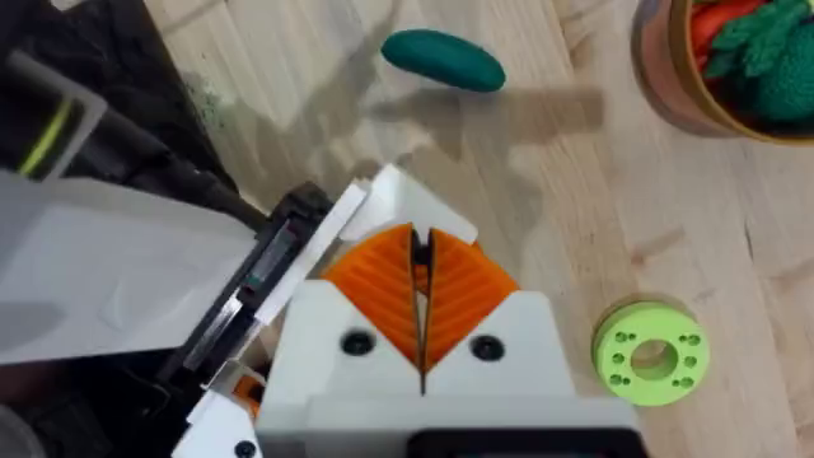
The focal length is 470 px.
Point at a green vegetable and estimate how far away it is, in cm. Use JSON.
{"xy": [427, 52], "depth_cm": 32.5}
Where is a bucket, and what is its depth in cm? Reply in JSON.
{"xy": [679, 96], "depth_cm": 28.7}
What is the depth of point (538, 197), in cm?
37.1
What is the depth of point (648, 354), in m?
0.39
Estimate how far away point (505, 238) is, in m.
0.38
